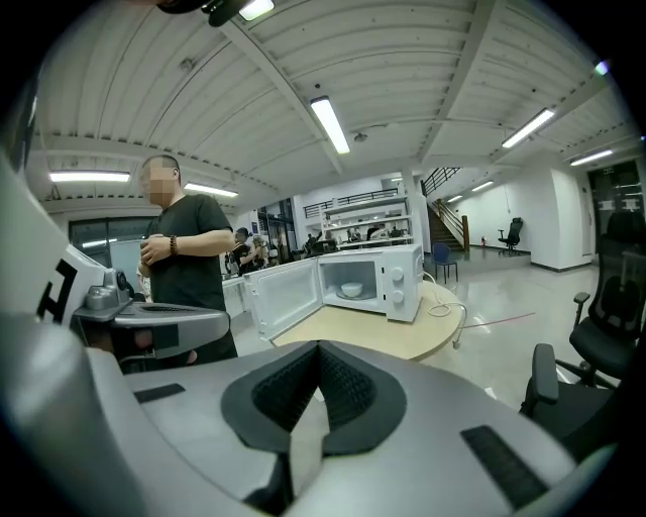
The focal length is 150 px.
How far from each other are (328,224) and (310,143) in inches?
69.22

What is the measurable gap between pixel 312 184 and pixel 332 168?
761 mm

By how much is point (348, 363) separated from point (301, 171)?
4.027 metres

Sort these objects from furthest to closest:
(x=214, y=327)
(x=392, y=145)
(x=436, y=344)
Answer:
(x=392, y=145), (x=436, y=344), (x=214, y=327)

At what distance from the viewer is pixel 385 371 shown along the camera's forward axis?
61 millimetres

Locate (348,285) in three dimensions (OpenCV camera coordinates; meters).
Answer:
(0.140, 0.106, 0.728)

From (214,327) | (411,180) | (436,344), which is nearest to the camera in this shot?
(214,327)

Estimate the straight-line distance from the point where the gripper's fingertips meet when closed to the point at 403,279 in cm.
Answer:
45.1

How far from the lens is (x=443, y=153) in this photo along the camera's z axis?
253.3 centimetres

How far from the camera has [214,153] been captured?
2.008 meters

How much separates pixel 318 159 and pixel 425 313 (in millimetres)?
3424

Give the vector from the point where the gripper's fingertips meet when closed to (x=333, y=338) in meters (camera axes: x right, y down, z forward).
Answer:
(0.053, 0.198, 0.373)

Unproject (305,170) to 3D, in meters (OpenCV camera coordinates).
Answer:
(-0.345, -2.233, 3.334)

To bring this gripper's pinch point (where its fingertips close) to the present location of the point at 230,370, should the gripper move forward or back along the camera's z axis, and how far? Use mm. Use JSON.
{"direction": "back", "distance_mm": 51}

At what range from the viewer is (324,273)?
787 millimetres

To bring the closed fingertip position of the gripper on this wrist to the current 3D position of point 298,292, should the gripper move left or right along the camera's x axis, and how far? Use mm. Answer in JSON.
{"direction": "left", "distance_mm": 88}

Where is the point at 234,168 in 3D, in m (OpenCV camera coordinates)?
(-1.774, -1.988, 2.658)

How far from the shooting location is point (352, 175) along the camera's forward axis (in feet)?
11.478

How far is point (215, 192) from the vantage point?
2773 millimetres

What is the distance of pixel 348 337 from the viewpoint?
47.3cm

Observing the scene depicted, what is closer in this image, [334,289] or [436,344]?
[436,344]

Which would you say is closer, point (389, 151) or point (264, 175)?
point (389, 151)

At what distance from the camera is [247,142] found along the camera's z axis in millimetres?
2007

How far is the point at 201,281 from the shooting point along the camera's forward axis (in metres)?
0.610

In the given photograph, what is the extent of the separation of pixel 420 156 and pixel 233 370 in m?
4.322

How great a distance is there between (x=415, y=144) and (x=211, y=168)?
13.460ft

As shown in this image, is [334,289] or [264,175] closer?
[334,289]
